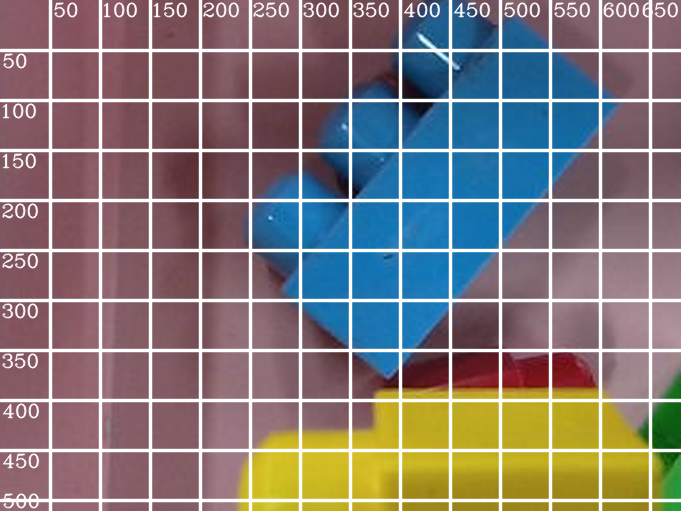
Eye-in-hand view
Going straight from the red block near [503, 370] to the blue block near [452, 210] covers 46 mm.
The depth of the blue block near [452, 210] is 249 mm.
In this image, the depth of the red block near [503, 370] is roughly 258 mm.
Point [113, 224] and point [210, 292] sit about 35 mm from each other.
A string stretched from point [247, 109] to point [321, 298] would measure 67 mm.
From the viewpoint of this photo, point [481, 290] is 286 mm away.
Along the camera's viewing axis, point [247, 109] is 283 mm out.
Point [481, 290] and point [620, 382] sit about 51 mm from each other.
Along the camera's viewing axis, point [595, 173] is 282 mm out.
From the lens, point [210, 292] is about 288 mm away.
